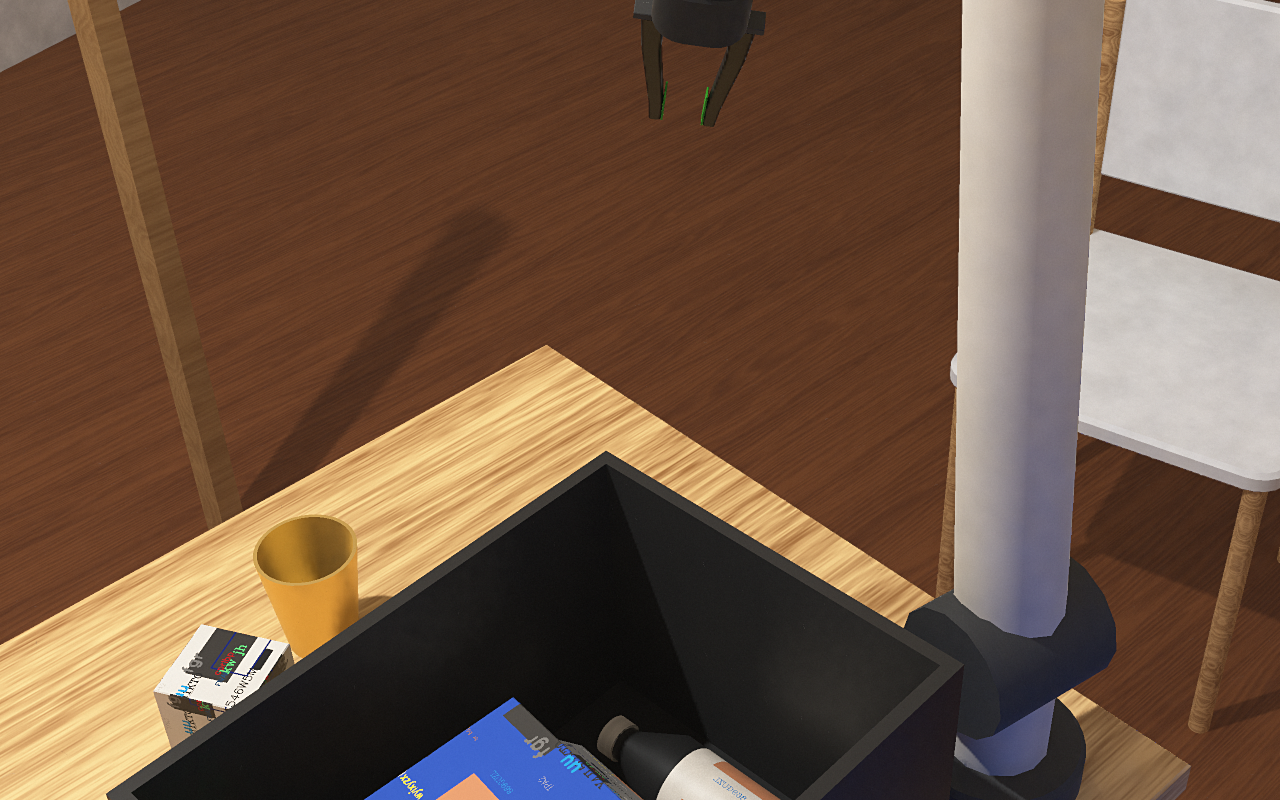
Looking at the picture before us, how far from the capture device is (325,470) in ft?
4.974

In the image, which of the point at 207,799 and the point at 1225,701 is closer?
the point at 207,799

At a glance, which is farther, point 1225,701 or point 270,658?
point 1225,701

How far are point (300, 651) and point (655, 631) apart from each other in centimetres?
29.6

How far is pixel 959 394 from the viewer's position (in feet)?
3.380

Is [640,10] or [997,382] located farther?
[640,10]

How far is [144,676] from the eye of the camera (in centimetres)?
132.9

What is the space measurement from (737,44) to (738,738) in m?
0.487

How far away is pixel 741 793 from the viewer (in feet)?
3.727

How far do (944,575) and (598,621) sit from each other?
1260 mm

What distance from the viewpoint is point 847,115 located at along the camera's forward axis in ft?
12.043

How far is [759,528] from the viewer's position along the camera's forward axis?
4.703 ft

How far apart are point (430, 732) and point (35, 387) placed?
6.903ft

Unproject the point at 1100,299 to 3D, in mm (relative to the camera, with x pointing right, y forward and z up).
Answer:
(624, 2308, 136)

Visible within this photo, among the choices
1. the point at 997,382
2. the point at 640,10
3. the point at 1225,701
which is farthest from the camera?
the point at 1225,701

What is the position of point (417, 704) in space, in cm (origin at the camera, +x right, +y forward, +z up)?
(-14.7, 112.3, -20.1)

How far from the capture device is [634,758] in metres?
1.180

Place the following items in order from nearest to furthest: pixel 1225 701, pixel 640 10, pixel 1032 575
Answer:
pixel 1032 575 < pixel 640 10 < pixel 1225 701

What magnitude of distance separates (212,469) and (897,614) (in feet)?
4.802

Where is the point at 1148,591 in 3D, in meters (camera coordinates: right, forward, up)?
(0.750, 2.513, -0.282)

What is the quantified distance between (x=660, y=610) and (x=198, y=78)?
3.042m

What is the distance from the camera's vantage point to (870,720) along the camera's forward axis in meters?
1.089

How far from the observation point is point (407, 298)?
3.190m
